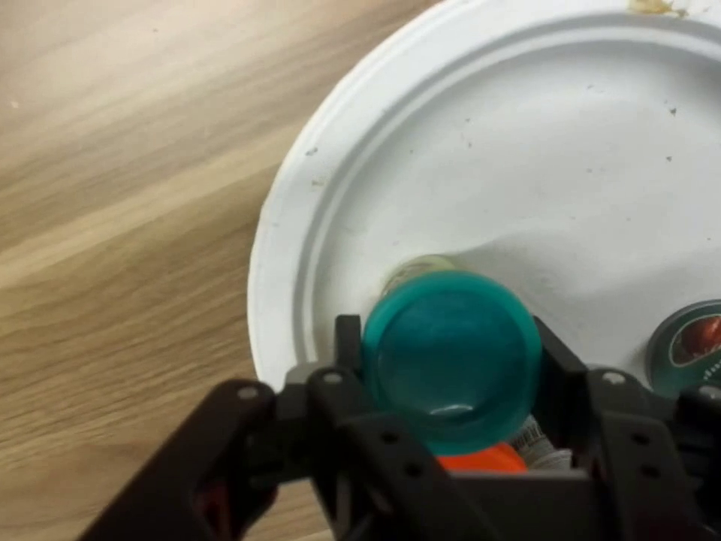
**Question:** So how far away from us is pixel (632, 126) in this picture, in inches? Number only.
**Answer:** 7.1

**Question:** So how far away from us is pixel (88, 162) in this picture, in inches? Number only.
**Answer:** 7.6

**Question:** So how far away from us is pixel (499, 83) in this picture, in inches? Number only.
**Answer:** 6.7

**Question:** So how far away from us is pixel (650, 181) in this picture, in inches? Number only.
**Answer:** 7.3

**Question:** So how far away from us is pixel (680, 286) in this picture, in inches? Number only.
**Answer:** 7.7

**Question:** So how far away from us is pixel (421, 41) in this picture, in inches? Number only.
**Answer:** 6.2

